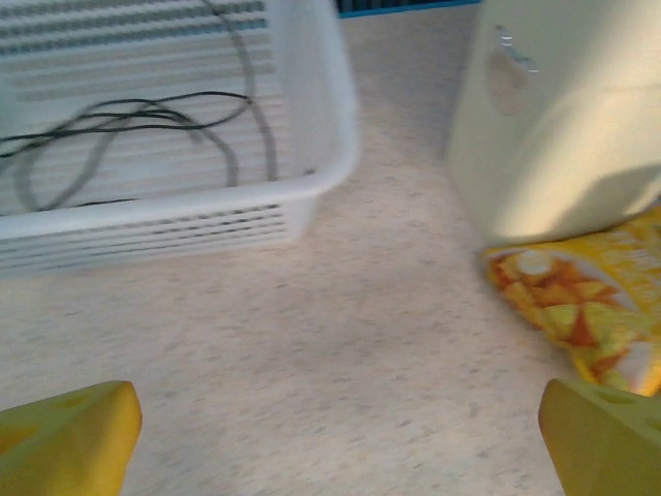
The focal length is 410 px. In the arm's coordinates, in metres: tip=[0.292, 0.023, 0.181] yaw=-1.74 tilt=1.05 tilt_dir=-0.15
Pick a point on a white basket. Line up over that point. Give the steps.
White basket: pixel (72, 54)
Spot straight below the gripper: (349, 472)
Gap right in the image ≈ -0.240 m
Gap up in the image ≈ 0.331 m
Image right, in the arm's axes = (cos(yaw), sin(yaw)) = (cos(-1.74), sin(-1.74)) = (-0.168, -0.986)
Image up, in the arm's axes = (-sin(yaw), cos(yaw)) = (0.986, -0.168)
Move = gap right × image right + gap up × image up = -0.240 × (-0.168, -0.986) + 0.331 × (0.986, -0.168) = (0.367, 0.181) m
Target = tip + move = (0.292, 0.023) + (0.367, 0.181) = (0.659, 0.204) m
Distance to move = √(0.367² + 0.181²) = 0.409 m
Lined up before the move (within 0.02 m)? 0.409 ≥ 0.02, so no
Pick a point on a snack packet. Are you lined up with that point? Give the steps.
Snack packet: pixel (589, 289)
Spot straight below the gripper: (349, 472)
Gap right in the image ≈ 0.148 m
Gap up in the image ≈ 0.091 m
Image right, in the arm's axes = (cos(yaw), sin(yaw)) = (cos(-1.74), sin(-1.74)) = (-0.168, -0.986)
Image up, in the arm's axes = (-sin(yaw), cos(yaw)) = (0.986, -0.168)
Move = gap right × image right + gap up × image up = 0.148 × (-0.168, -0.986) + 0.091 × (0.986, -0.168) = (0.065, -0.161) m
Target = tip + move = (0.292, 0.023) + (0.065, -0.161) = (0.357, -0.138) m
Distance to move = √(0.065² + (-0.161)²) = 0.174 m
Lined up (within 0.02 m)? 0.174 ≥ 0.02, so no
